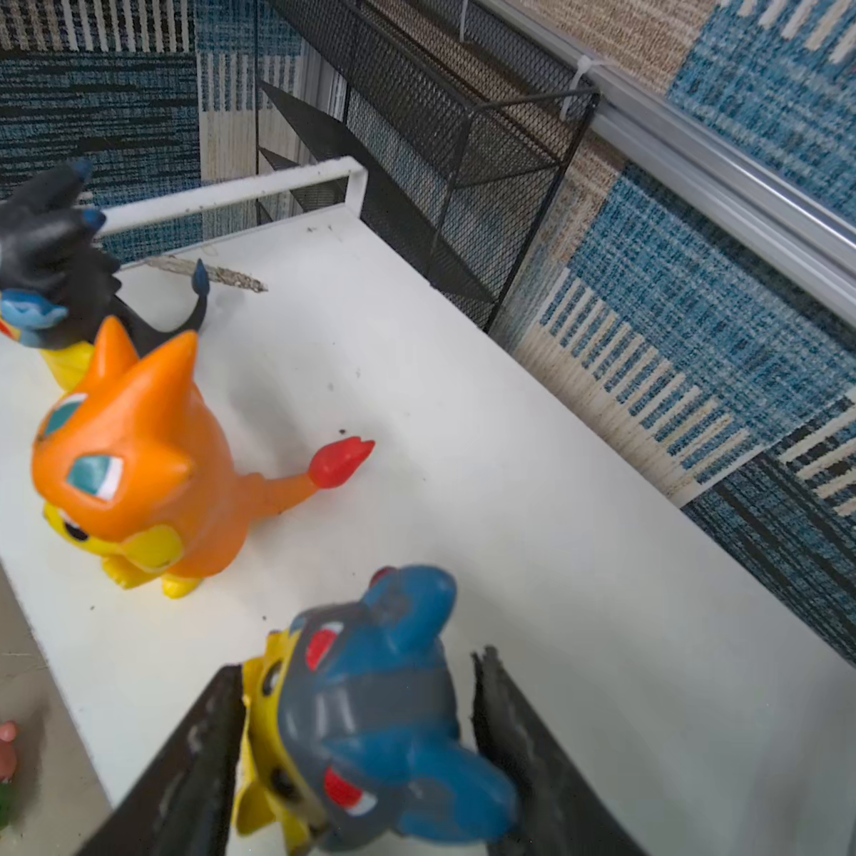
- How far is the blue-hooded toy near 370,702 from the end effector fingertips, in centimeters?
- 2 centimeters
